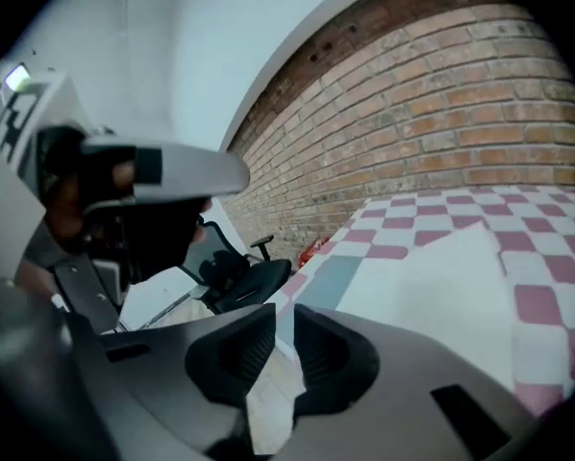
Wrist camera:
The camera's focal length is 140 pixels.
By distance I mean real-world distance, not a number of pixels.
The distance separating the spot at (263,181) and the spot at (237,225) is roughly 134.1 centimeters.
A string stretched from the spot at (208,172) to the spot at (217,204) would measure 252.6 centimeters.
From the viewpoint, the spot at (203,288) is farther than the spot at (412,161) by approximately 28.3 centimeters.
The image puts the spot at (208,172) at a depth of 7.5 centimeters.
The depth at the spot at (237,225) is 221.1 centimeters.
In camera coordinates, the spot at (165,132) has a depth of 177.4 centimeters.
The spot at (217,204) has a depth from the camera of 229.6 centimeters.
